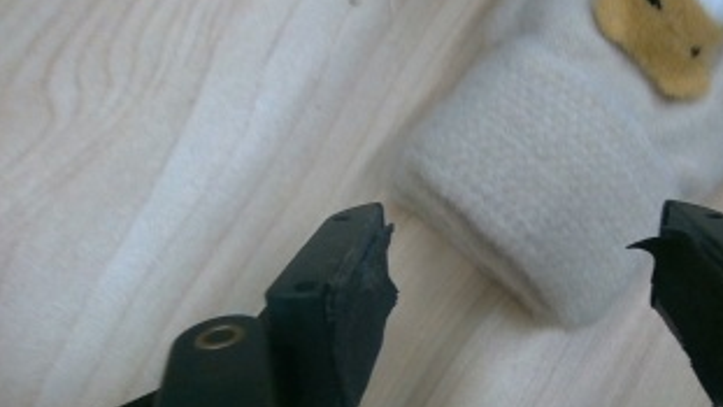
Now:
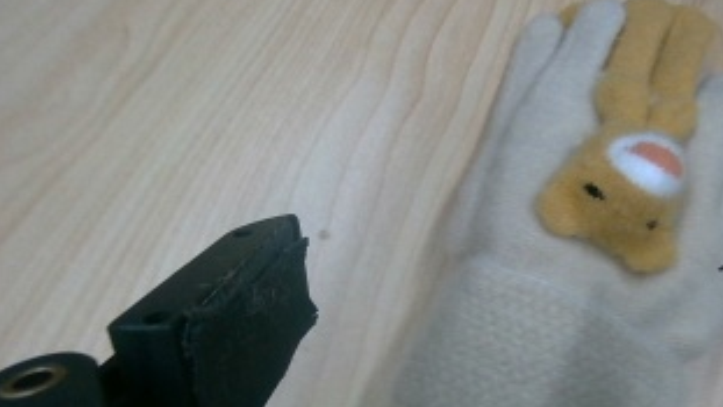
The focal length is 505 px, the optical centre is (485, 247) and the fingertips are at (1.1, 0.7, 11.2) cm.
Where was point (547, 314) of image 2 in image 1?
[580, 104]
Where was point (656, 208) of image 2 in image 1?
[707, 32]
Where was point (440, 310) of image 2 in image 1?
[476, 78]
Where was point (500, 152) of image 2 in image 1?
out of view
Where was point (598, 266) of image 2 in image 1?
[634, 79]
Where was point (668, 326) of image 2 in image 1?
[680, 154]
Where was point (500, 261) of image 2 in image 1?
[547, 45]
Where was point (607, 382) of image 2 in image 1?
[618, 182]
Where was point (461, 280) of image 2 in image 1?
[502, 55]
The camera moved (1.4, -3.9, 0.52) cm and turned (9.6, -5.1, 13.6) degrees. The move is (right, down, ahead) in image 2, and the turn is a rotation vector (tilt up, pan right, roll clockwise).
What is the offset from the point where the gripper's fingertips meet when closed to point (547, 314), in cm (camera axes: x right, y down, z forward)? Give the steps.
Match in image 1: (580, 104)
Lens distortion: small
Corrected for the turn = (580, 104) rotated by (-9.6, 5.1, -13.6) degrees = (597, 167)
Parallax in y = 167 - 314 = -147 px
Pixels from centre = 167 - 247 = -80 px
Depth = (focal length * move down - pixels from centre * move ahead) / parallax = (505 * (-3.9) - (-80) * 0.52) / (-147) = (-1969.5 - (-41.6)) / (-147) = -1927.9 / (-147) = 13.1 cm
Right of the camera = (x - centre x) * depth / focal length = (547 - 485) * 13.1 / 505 = 1.6 cm
Down from the camera = (y - centre y) * depth / focal length = (314 - 247) * 13.1 / 505 = 1.7 cm
From the fingertips = (right, down, depth) - fingertips = (1.6, 1.7, 13.1) - (1.1, 0.7, 11.2) = (0.5, 1.0, 1.9) cm
Between the fingers? maybe
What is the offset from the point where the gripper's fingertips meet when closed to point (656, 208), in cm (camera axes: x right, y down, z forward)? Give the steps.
Match in image 1: (707, 32)
Lens distortion: small
Corrected for the turn = (707, 32) rotated by (-9.6, 5.1, -13.6) degrees = (700, 70)
Parallax in y = 70 - 208 = -138 px
Pixels from centre = 70 - 247 = -177 px
Depth = (focal length * move down - pixels from centre * move ahead) / parallax = (505 * (-3.9) - (-177) * 0.52) / (-138) = (-1969.5 - (-92.04)) / (-138) = -1877.46 / (-138) = 13.6 cm
Right of the camera = (x - centre x) * depth / focal length = (656 - 485) * 13.6 / 505 = 4.6 cm
Down from the camera = (y - centre y) * depth / focal length = (208 - 247) * 13.6 / 505 = -1.1 cm
From the fingertips = (right, down, depth) - fingertips = (4.6, -1.1, 13.6) - (1.1, 0.7, 11.2) = (3.5, -1.8, 2.4) cm
Between the fingers? no
